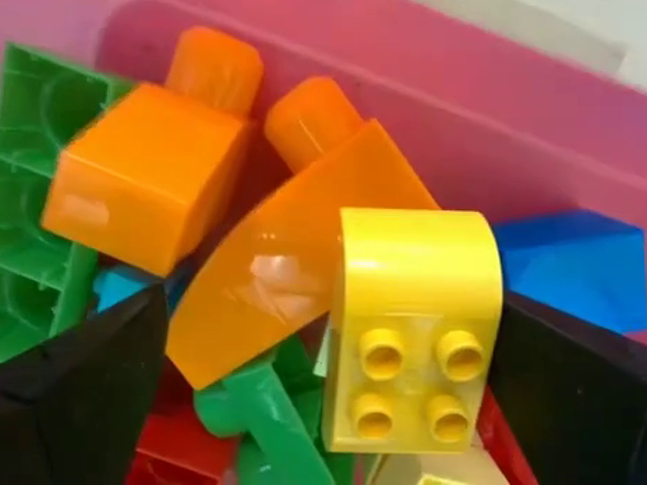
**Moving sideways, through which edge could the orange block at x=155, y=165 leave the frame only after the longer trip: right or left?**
right

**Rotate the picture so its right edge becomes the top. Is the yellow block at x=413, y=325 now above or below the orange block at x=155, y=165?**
above

